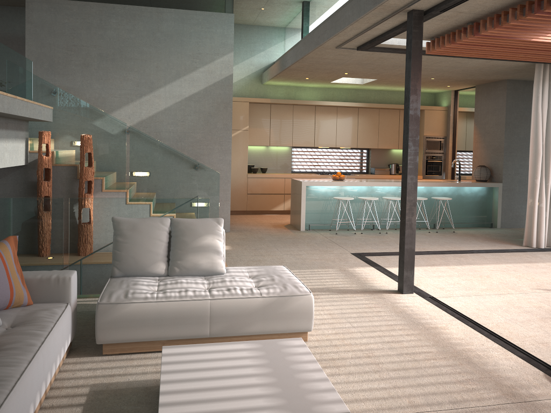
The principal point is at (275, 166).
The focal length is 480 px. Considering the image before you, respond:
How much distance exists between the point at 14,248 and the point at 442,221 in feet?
25.5

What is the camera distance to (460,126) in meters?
11.7

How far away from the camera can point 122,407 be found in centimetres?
272

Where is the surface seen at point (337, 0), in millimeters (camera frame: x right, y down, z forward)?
(982, -2621, 7512)

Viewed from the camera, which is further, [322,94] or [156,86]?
[322,94]

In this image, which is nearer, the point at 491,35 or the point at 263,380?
the point at 263,380

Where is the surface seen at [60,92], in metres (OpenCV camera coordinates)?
(-2.91, -1.01, 6.44)

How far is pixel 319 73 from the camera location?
9240mm

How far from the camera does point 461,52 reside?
6091 mm

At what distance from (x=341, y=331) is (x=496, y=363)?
1.16m

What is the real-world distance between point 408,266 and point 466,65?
442cm

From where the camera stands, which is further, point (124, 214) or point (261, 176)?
point (261, 176)

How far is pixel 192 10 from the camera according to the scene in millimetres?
8048

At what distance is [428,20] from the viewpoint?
5.25 m

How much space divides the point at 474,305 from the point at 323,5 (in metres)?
5.56

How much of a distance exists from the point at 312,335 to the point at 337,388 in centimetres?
84

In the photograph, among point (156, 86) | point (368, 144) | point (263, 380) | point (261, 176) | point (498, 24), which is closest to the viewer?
point (263, 380)

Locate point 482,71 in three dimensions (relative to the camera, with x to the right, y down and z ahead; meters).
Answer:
(3.70, -1.70, 8.49)

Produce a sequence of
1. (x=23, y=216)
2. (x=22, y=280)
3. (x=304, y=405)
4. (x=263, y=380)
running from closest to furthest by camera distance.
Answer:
(x=304, y=405)
(x=263, y=380)
(x=22, y=280)
(x=23, y=216)

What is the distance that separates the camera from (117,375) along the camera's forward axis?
3.10 m

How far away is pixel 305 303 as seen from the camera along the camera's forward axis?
3610mm

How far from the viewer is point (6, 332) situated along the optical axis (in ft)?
9.05

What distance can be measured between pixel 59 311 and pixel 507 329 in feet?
11.8
